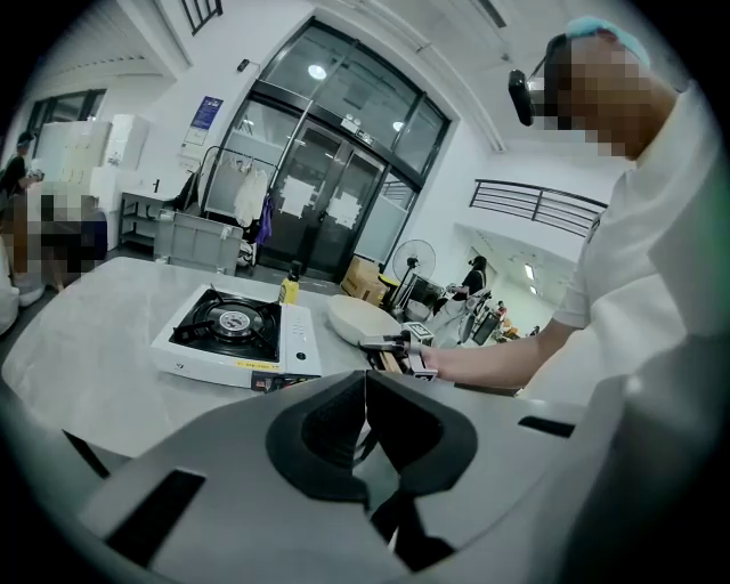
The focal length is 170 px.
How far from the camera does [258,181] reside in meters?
1.767

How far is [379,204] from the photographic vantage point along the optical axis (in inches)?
121.35

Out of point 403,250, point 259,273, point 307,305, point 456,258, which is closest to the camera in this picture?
point 307,305

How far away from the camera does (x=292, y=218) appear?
8.183ft

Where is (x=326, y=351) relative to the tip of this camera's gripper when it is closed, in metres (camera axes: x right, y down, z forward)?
(-0.122, 0.129, 0.388)

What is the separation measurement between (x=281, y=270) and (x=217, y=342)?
2775 millimetres

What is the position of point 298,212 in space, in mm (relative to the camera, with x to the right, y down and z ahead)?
(-1045, -1247, 2492)

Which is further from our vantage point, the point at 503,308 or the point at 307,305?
the point at 503,308

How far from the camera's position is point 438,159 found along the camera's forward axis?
2.873 m

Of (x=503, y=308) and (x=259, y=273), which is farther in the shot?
(x=503, y=308)

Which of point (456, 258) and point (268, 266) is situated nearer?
point (268, 266)

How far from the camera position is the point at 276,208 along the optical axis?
231.7cm

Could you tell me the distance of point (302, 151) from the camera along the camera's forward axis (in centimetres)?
209.7

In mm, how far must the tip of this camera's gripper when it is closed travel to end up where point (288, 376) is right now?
249

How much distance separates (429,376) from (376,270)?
278.3 cm

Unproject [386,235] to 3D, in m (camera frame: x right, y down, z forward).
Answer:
(0.443, -1.154, 3.439)

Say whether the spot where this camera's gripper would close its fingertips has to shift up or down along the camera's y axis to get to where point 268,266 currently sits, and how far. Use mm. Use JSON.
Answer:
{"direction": "up", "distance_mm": 471}

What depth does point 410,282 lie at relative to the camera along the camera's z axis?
10.739ft

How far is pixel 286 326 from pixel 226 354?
15.9 cm

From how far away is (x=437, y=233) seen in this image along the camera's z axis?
11.414 feet

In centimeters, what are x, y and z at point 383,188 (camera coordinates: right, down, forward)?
(36.7, -196.1, 299.7)

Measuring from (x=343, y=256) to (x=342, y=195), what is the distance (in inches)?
42.21

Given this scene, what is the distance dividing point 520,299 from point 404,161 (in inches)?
203.52

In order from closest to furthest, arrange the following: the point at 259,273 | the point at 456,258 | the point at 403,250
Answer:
the point at 259,273
the point at 403,250
the point at 456,258

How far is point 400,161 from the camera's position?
2.759 metres

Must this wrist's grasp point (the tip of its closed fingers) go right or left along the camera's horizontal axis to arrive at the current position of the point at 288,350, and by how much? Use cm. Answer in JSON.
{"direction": "left", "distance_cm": 16.6}

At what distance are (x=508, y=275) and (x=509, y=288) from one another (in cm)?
42.5
